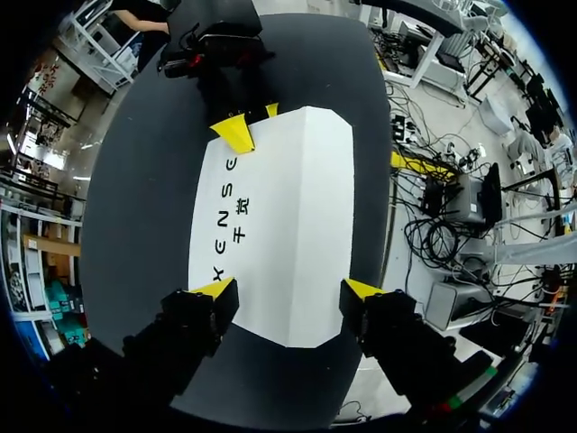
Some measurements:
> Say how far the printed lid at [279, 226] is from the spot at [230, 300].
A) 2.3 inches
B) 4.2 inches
A
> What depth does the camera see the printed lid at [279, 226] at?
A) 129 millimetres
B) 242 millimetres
A
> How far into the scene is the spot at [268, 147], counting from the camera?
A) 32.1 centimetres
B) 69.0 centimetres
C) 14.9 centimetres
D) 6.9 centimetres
C
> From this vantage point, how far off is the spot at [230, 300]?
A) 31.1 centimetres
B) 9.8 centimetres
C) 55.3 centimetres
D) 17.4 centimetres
B
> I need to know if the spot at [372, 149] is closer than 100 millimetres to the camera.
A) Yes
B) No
B
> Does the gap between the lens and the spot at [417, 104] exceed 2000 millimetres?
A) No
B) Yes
A
